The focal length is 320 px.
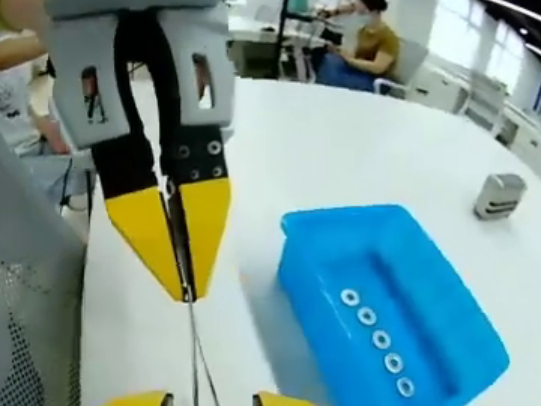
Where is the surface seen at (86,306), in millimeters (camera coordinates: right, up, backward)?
(-126, -70, -185)

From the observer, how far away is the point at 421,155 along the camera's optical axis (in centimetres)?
53.3

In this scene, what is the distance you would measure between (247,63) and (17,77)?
1997 mm

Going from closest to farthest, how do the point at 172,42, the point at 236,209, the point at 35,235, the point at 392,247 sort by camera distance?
1. the point at 172,42
2. the point at 35,235
3. the point at 392,247
4. the point at 236,209

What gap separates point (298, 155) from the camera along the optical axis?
41.7 cm

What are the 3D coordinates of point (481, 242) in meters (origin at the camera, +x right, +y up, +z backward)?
(0.284, -0.041, -0.352)

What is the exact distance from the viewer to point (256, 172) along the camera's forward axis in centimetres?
36.5

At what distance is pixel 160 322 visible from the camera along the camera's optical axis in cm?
19.1

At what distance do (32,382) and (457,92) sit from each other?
11.061ft

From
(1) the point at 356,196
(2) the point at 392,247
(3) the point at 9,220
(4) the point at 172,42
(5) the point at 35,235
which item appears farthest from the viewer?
(1) the point at 356,196

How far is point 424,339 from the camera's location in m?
0.214

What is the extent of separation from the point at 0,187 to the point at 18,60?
0.660 m

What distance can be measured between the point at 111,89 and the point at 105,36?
0.085 ft

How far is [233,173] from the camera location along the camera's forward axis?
0.352 meters

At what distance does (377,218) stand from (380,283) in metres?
0.054

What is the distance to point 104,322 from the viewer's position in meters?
0.179

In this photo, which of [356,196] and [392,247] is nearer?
[392,247]

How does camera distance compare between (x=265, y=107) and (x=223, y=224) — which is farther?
(x=265, y=107)

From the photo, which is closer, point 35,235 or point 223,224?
point 223,224

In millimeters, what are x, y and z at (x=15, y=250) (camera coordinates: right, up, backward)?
(-177, -29, -168)

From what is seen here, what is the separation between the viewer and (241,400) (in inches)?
6.29

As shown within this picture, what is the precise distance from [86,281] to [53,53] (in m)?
0.170

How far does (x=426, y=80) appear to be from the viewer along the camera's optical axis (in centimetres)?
297.5
